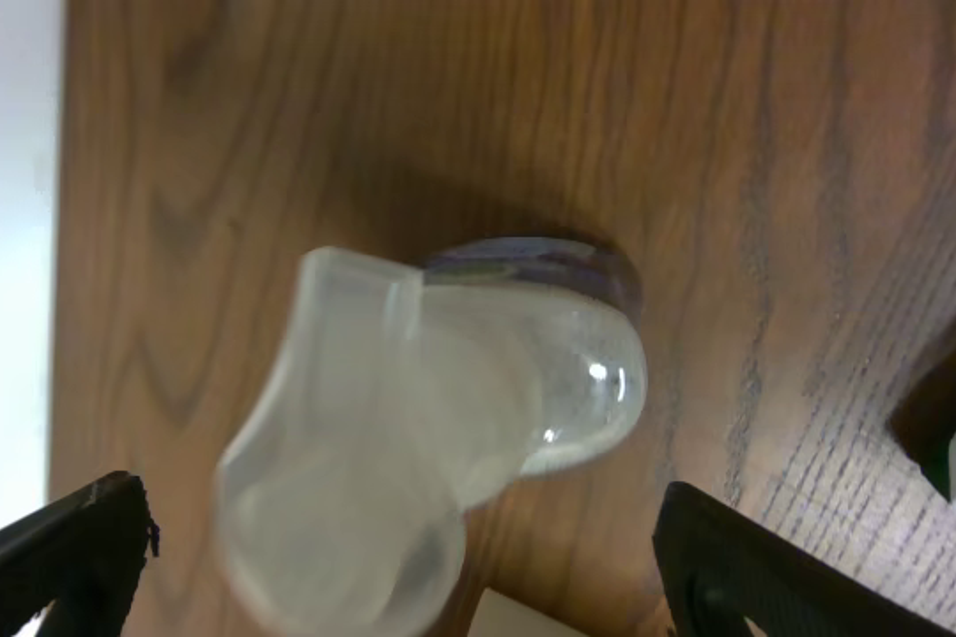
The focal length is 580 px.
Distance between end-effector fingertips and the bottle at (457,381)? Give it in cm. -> 2.7 centimetres
